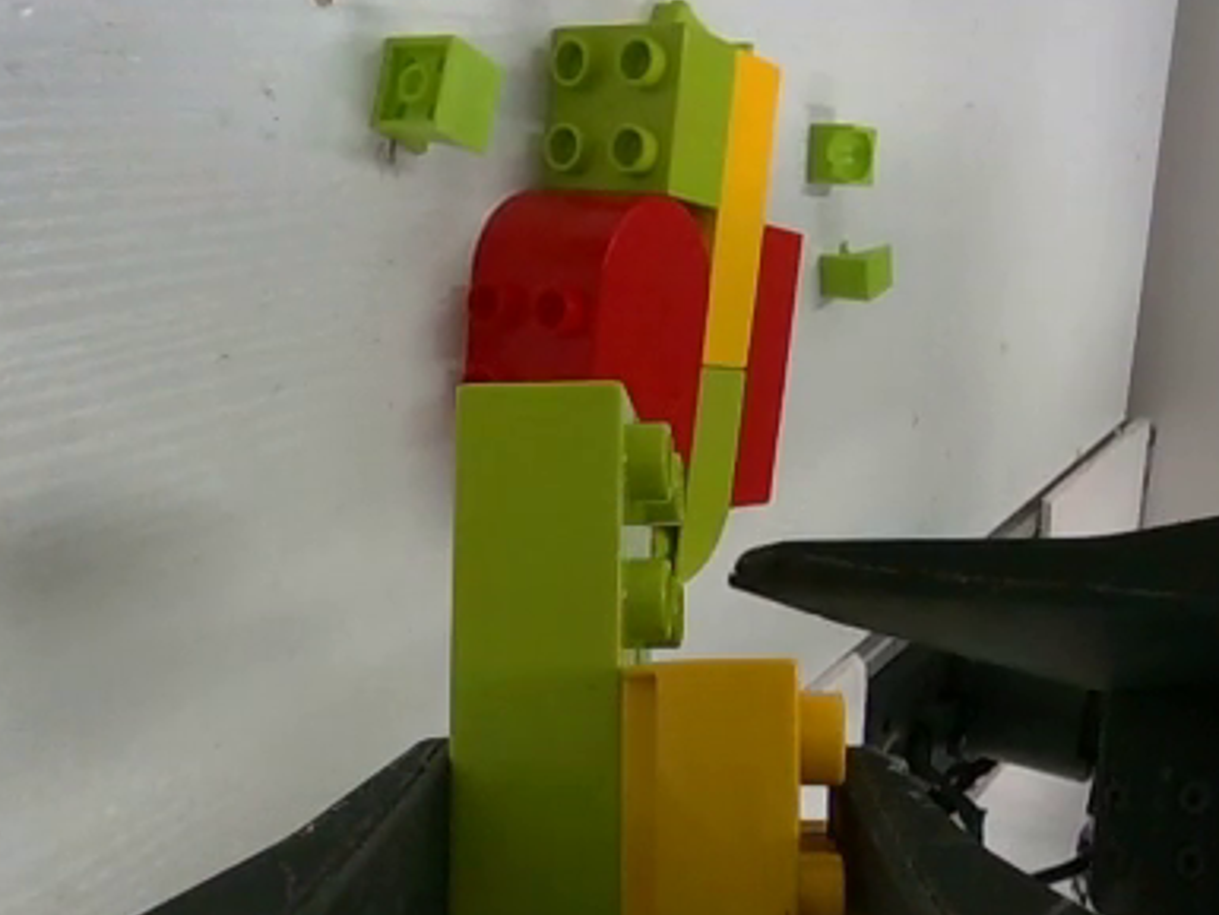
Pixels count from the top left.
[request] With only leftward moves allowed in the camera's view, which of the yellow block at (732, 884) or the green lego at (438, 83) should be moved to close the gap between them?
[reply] the yellow block
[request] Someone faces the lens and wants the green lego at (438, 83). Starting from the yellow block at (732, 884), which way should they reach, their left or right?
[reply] right
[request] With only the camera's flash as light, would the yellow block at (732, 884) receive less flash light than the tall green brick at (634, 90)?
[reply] no
